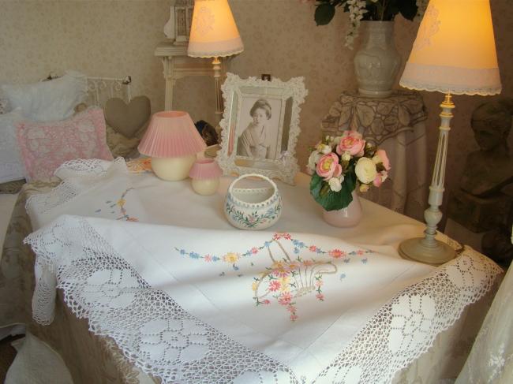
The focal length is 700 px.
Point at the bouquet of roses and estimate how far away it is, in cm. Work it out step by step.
Location: (345, 169)
Opposite edges: (310, 190), (381, 149)
Size in the image = √((381 − 310)² + (190 − 149)²) = 82 px
Real size ≈ 21.7 cm
Depth = focal length × real size ÷ size in the image = 700 × 21.7 ÷ 82 = 185.2 cm
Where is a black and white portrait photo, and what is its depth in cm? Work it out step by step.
Location: (259, 128)
Opposite edges: (255, 158), (263, 98)
Size in the image = √((263 − 255)² + (158 − 98)²) = 61 px
Real size ≈ 18.6 cm
Depth = focal length × real size ÷ size in the image = 700 × 18.6 ÷ 61 = 213.4 cm
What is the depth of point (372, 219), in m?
1.962
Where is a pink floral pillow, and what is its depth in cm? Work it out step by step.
Location: (61, 142)
Opposite edges: (20, 154), (104, 129)
Size in the image = √((104 − 20)² + (154 − 129)²) = 88 px
Real size ≈ 35.0 cm
Depth = focal length × real size ÷ size in the image = 700 × 35.0 ÷ 88 = 278.4 cm
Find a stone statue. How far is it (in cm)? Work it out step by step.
Location: (488, 182)
Opposite edges: (486, 253), (491, 102)
Size in the image = √((491 − 486)² + (253 − 102)²) = 151 px
Real size ≈ 51.9 cm
Depth = focal length × real size ÷ size in the image = 700 × 51.9 ÷ 151 = 240.6 cm
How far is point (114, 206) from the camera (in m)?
1.991
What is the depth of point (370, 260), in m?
1.708
